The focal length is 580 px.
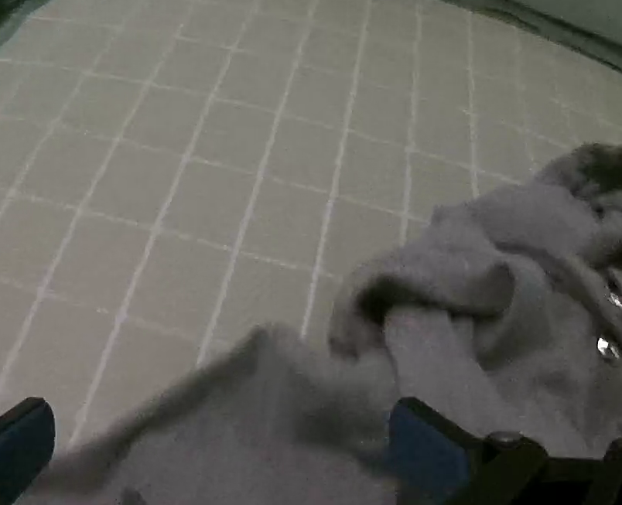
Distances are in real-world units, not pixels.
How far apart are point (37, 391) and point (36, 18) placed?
0.821 feet

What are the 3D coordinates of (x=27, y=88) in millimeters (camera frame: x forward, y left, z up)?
(289, 158, 95)

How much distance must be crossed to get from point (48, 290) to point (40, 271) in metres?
0.011

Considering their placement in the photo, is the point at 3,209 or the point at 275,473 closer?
the point at 275,473

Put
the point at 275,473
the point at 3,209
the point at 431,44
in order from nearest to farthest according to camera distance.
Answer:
the point at 275,473, the point at 3,209, the point at 431,44

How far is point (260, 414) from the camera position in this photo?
0.210m

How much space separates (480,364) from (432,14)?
0.922ft

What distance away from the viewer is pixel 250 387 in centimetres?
21.4

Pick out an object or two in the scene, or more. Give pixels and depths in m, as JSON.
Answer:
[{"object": "hoodie", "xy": [493, 326], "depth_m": 0.216}]

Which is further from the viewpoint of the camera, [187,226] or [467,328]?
[187,226]

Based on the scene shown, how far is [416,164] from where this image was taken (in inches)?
12.08

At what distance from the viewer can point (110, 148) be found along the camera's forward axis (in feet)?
0.907

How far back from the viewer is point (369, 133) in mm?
313

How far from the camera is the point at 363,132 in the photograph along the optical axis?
31.2 cm

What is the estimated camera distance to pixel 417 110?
33.2 cm

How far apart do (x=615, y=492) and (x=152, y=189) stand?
238mm

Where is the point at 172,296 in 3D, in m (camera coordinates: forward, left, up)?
(0.241, 0.059, -0.019)

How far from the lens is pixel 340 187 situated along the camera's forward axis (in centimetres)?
28.8
